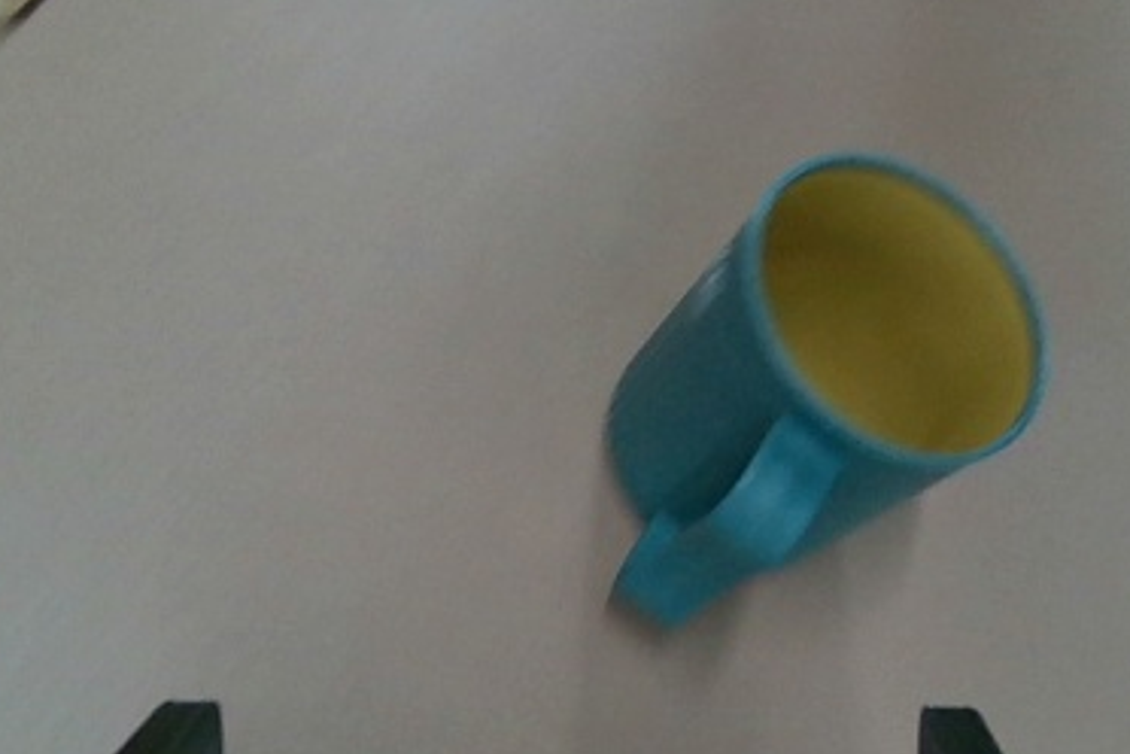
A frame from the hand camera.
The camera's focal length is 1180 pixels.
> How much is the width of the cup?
6.7cm
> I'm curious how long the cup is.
11.5cm
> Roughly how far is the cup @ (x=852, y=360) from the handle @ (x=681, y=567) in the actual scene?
8.4cm
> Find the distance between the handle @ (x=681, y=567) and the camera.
27.1cm
